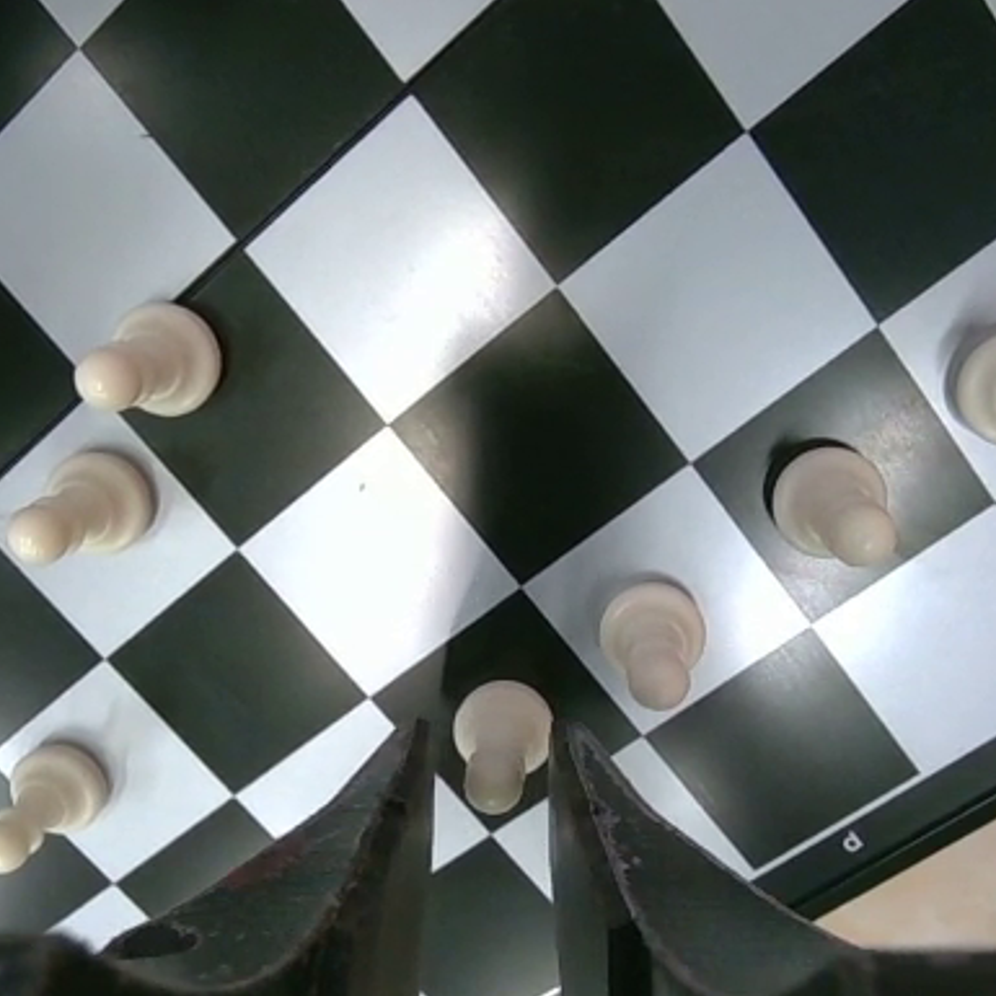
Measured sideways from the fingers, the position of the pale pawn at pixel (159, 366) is 4.4 cm to the left.
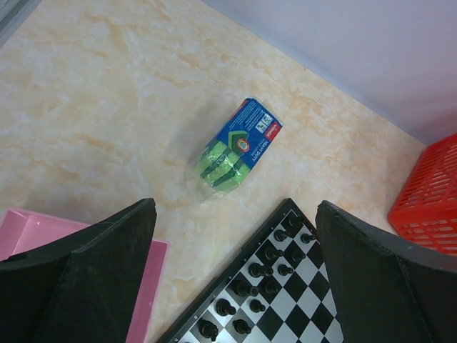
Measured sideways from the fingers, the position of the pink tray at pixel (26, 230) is 22.3 cm to the left.
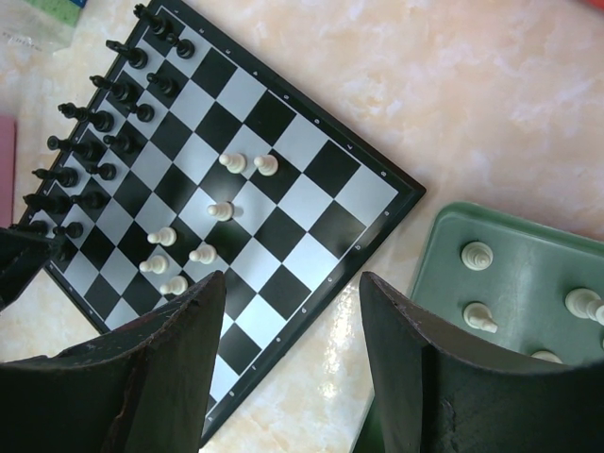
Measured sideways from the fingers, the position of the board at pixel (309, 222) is 0.9 cm to the right.
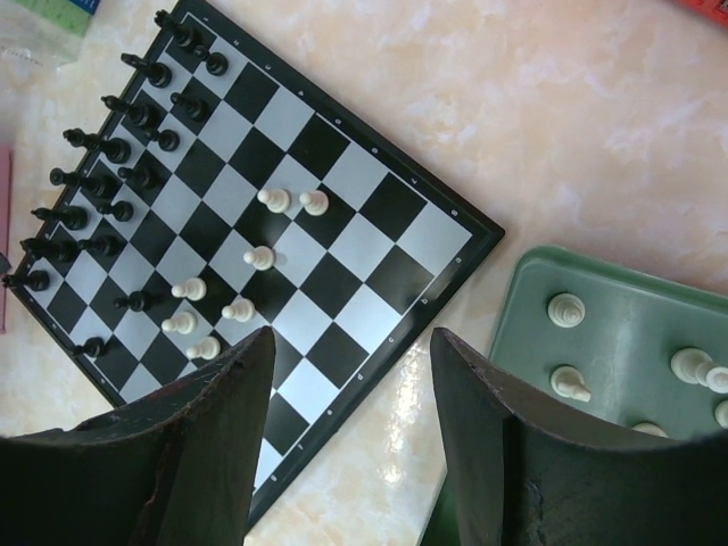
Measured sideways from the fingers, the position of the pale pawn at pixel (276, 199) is 5.2 cm to the left.
